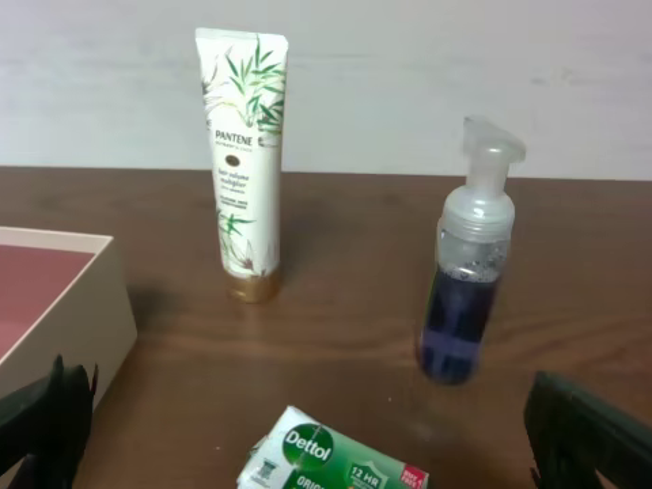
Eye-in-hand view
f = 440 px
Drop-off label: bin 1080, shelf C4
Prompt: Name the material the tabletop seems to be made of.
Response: Wood, or a wood-look surface

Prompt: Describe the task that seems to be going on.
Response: The gripper seems to be about to pick up one of the toiletries on the table, perhaps to put it in the box at the left.

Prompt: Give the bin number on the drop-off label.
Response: The bin number on the drop-off label is 1080.

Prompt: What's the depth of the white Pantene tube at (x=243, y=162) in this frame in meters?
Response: About 0.315 metres.

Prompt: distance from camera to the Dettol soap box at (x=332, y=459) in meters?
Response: About 0.227 metres.

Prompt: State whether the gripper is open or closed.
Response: Open

